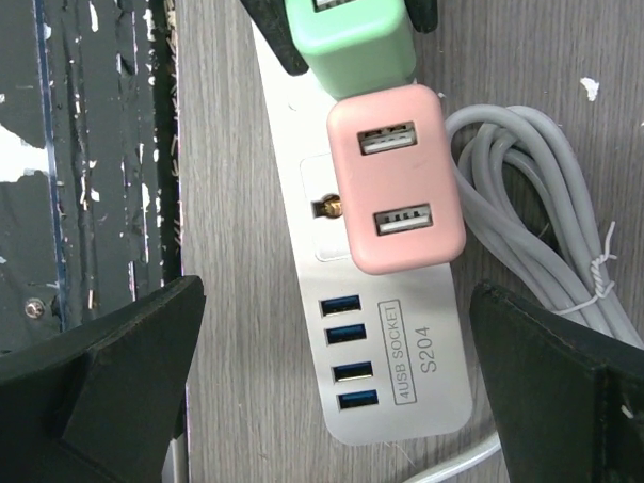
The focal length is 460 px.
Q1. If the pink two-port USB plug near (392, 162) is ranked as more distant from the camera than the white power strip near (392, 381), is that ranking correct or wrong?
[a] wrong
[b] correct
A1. a

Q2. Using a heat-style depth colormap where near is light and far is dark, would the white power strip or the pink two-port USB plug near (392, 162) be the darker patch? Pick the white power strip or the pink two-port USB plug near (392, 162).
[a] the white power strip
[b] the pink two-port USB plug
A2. a

